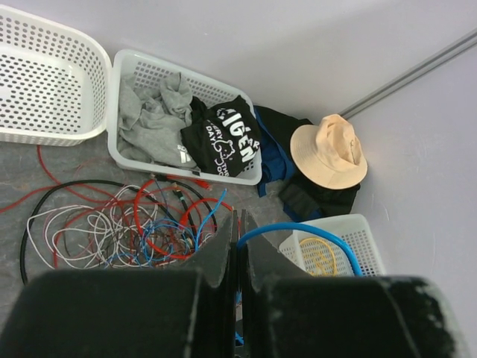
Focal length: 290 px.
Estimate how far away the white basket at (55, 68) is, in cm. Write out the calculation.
Actual size ≈ 23.4 cm
Opposite edges: (55, 23), (55, 145)
Size in the image = 145 - 23 = 122 px
Distance from the camera = focal length × actual size / size in the image = 290 × 23.4 / 122 = 55.6 cm
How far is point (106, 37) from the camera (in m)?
0.593
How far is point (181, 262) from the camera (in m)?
0.605
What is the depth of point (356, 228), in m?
0.918
